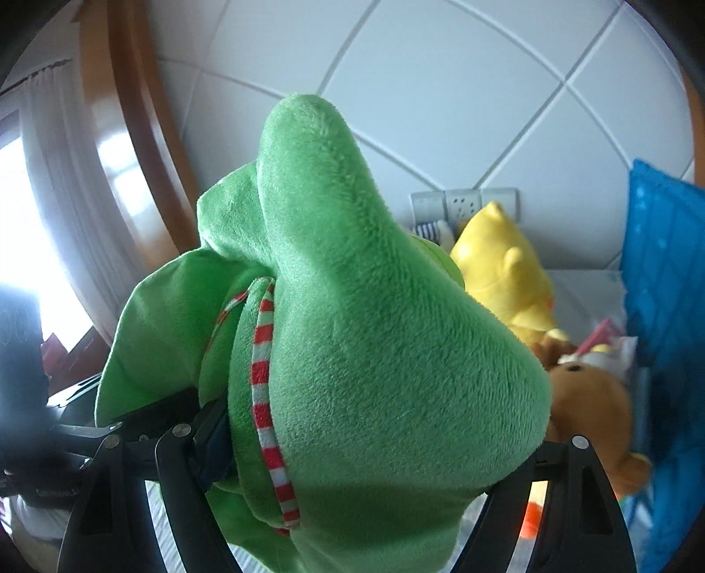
i need the depth for the surface at (454,222)
Give it in centimetres.
around 60.1 cm

Between the surface at (510,132) and the surface at (185,334), which is further from where the shot was taken?
the surface at (510,132)

Quick check: how far is the surface at (403,88) from the surface at (317,498) (centimetres)?
around 65.5 cm

Work out how far the surface at (454,222) is from the surface at (332,88). Give it in centimetres.
around 43.4 cm

Quick one: depth of the surface at (366,367) (centimetres)?
around 6.6 cm

Please identify which of the surface at (403,88) and the surface at (317,498) is nearest the camera.
the surface at (317,498)

how far apart the surface at (510,132) and the surface at (366,367)
Give it in centimetres.
around 62.4 cm

Estimate the camera's range to the surface at (332,88). Give it in centimetres.
around 48.8 cm

